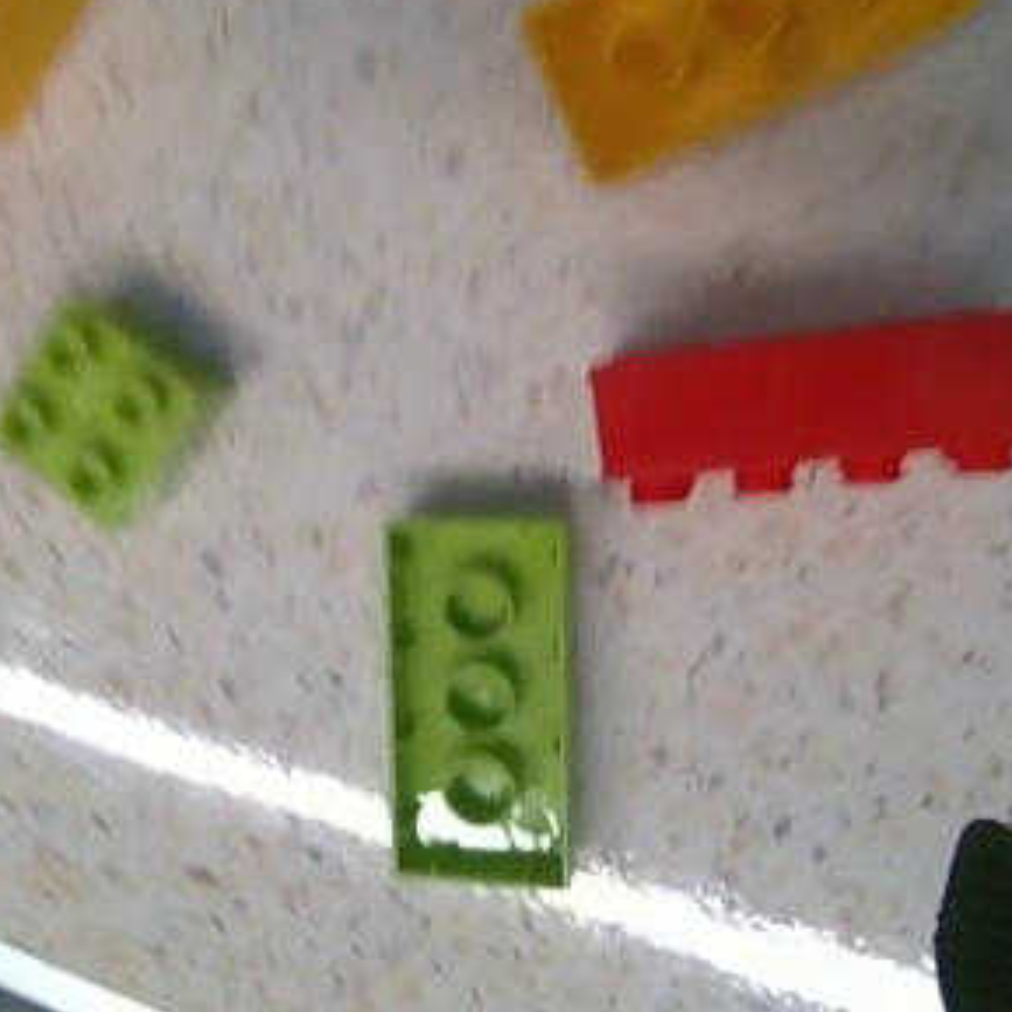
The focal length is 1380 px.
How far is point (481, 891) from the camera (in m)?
0.251
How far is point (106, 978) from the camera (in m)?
0.273
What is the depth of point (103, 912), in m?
0.272
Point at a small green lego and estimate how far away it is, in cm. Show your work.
Location: (481, 583)
Endpoints: (481, 520), (481, 880)
Span in the image = 880 - 520 = 360 px
Real span ~ 6.3 cm
Depth = focal length * real span / span in the image = 1380 * 6.3 / 360 = 24.1 cm
